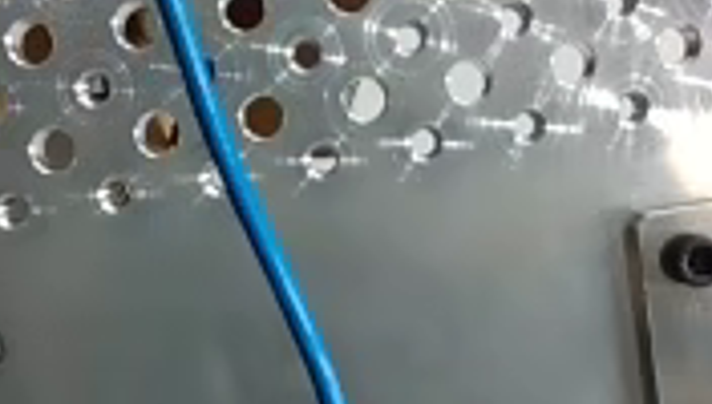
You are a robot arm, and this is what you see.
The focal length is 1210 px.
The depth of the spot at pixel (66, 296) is 23.6 centimeters.
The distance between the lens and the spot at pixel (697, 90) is 23.8 centimeters.
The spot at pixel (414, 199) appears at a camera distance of 23.7 centimeters.
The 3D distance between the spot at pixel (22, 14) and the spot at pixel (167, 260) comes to 5.3 centimeters.
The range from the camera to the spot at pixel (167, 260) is 23.6 centimeters.
